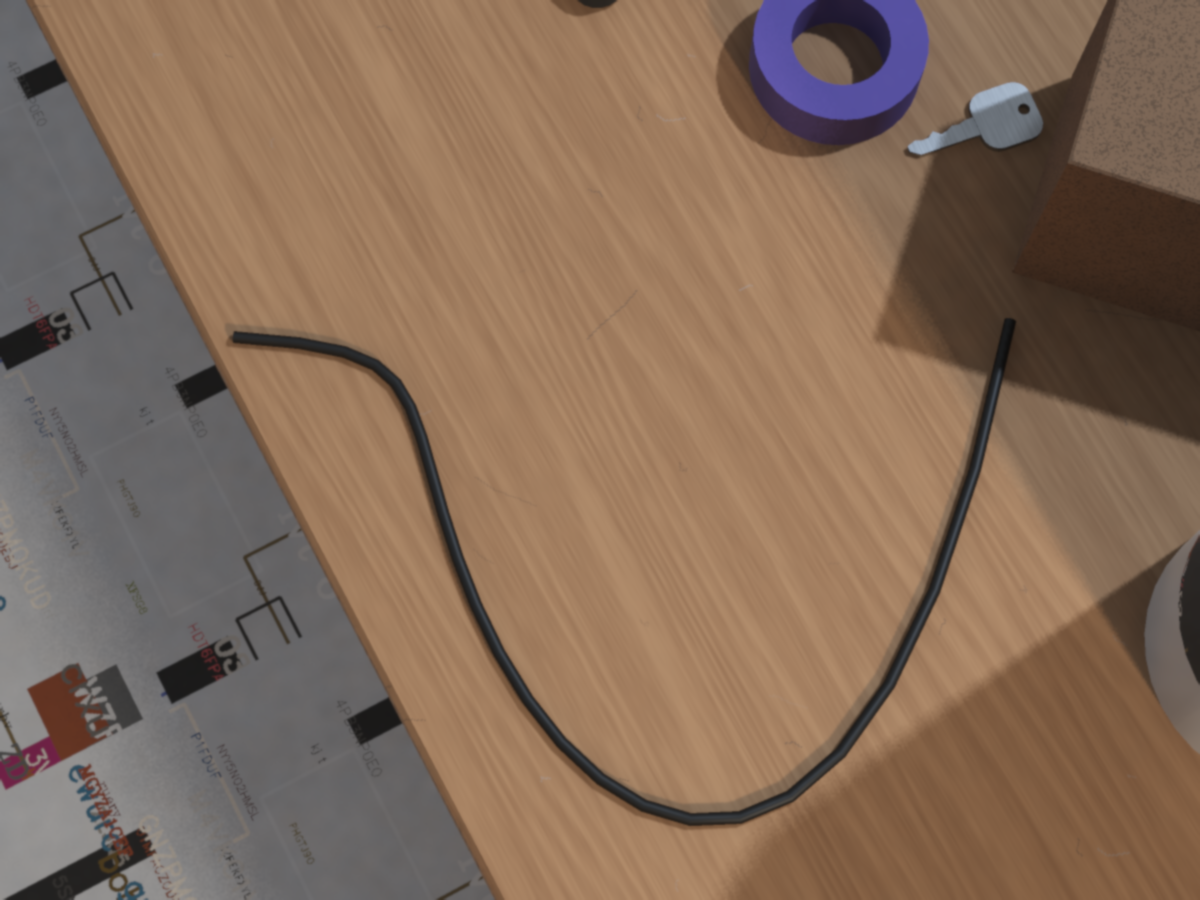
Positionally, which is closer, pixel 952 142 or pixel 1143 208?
pixel 1143 208

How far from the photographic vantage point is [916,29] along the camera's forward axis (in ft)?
2.388

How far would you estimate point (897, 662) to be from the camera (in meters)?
0.682

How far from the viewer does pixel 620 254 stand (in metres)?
0.724

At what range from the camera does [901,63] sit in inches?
28.51

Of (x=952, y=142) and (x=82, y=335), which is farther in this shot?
(x=82, y=335)

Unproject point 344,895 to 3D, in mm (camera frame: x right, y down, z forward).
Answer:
(-144, 251, 1277)

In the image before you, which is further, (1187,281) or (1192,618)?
(1187,281)

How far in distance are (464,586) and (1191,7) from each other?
27.4 cm

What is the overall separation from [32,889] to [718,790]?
71.3cm

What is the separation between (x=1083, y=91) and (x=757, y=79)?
111mm

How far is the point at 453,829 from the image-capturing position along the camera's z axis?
4.228 feet

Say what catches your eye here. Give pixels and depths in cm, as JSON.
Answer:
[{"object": "key", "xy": [990, 122], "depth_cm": 73.6}]

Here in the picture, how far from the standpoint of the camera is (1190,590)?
639 millimetres

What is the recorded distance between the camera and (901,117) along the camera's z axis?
73.9 centimetres

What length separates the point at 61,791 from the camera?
129.2 centimetres

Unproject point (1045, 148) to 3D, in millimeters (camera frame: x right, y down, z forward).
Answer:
(145, -98, 737)

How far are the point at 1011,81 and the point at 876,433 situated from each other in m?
0.131
